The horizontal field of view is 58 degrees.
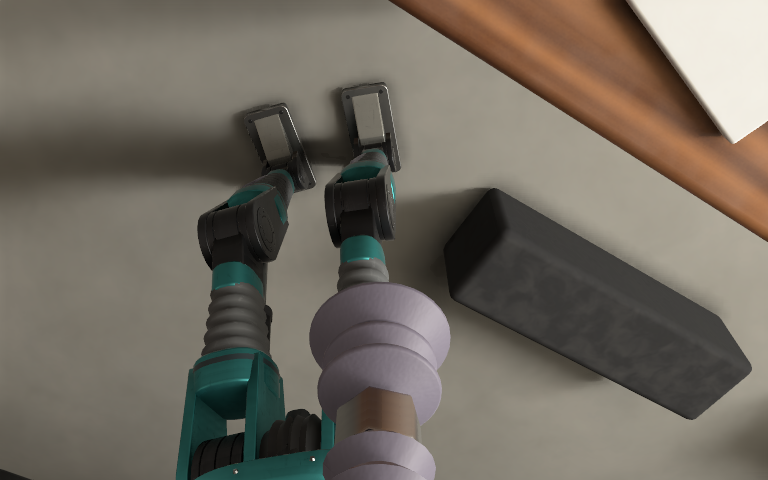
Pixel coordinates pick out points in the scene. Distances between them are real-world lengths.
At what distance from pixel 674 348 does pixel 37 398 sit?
159.0 cm

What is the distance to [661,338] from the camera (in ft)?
4.881

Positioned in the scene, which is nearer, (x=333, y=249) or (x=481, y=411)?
(x=333, y=249)

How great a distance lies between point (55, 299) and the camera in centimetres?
167.3

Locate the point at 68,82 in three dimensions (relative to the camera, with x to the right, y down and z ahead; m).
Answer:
(-0.627, -0.313, 1.388)

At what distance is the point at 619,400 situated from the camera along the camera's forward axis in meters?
1.861

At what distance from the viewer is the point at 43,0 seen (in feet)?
4.277

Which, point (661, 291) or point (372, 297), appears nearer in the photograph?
point (372, 297)

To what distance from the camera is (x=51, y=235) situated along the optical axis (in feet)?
5.175

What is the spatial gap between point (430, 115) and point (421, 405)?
53.16 inches

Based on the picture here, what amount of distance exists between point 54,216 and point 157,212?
23.0 cm

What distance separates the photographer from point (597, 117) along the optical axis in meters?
0.517

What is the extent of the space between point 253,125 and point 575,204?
71.6 cm

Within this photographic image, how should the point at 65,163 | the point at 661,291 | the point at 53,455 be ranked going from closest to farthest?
1. the point at 65,163
2. the point at 661,291
3. the point at 53,455

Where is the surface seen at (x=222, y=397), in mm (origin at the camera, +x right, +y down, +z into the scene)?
(-205, 200, 884)

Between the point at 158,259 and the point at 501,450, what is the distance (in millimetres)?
1070

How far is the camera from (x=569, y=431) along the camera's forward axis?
192.3cm

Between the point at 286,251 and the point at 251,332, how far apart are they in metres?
0.685

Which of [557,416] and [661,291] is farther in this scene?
[557,416]

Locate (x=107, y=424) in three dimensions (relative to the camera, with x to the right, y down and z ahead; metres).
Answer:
(-0.752, 0.502, 1.899)

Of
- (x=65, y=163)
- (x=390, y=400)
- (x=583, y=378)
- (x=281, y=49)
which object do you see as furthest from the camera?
(x=583, y=378)

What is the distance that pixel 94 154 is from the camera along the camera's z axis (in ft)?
4.827

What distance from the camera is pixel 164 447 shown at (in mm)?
1948
